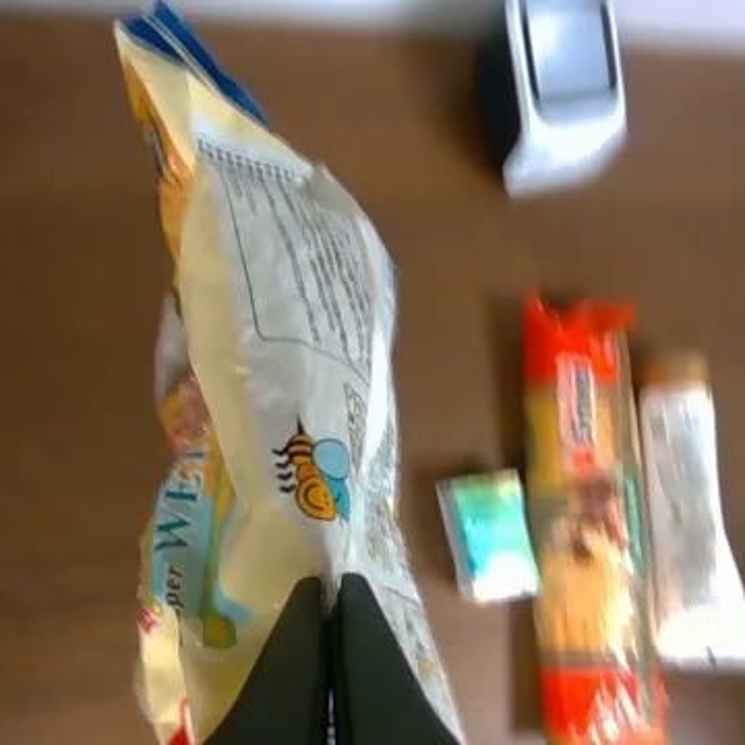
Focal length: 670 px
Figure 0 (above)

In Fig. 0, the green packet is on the right.
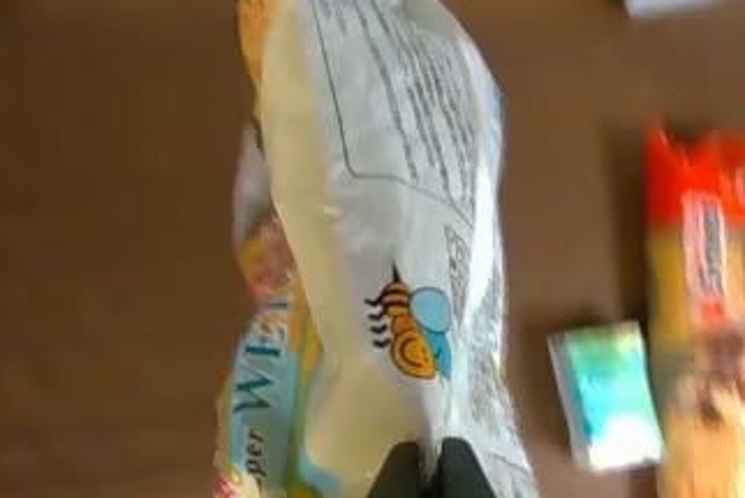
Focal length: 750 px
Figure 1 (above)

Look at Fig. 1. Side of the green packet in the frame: right.
